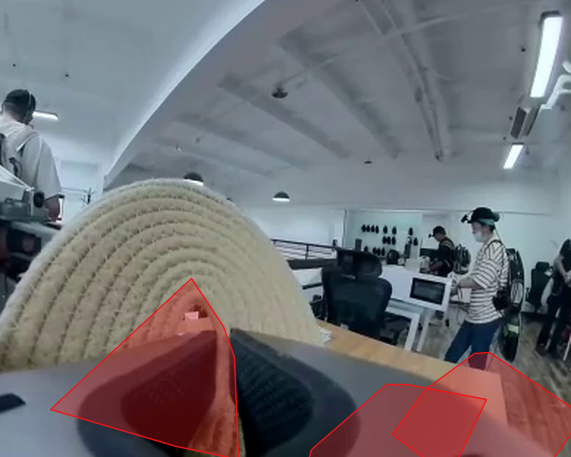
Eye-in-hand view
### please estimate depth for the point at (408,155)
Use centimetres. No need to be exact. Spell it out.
Six hundred eleven centimetres.

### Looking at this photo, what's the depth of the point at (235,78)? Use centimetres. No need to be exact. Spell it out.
Three hundred thirty-five centimetres.

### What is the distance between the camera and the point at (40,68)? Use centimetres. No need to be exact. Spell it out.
One hundred ninety centimetres.

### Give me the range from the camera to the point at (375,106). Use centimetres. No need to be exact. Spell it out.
Four hundred six centimetres.

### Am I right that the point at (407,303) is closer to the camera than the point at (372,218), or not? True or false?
True.

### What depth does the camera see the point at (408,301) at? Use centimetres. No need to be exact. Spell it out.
One hundred seventy-six centimetres.

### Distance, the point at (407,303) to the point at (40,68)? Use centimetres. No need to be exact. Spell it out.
Six hundred forty-three centimetres.

